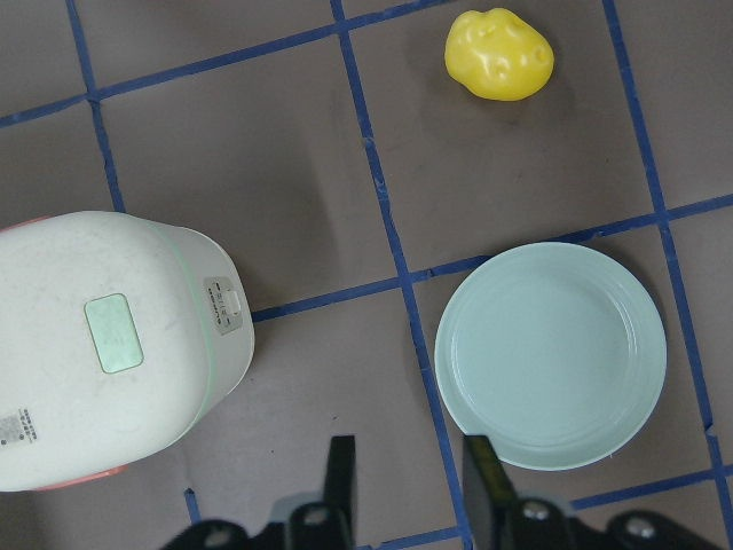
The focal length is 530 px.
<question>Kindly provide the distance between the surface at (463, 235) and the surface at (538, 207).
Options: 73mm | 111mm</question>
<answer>73mm</answer>
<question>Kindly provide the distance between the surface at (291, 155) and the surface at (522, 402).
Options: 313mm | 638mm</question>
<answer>313mm</answer>
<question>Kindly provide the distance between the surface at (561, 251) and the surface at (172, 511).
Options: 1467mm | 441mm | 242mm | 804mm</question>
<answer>441mm</answer>
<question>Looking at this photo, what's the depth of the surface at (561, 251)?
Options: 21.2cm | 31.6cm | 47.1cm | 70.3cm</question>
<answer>47.1cm</answer>
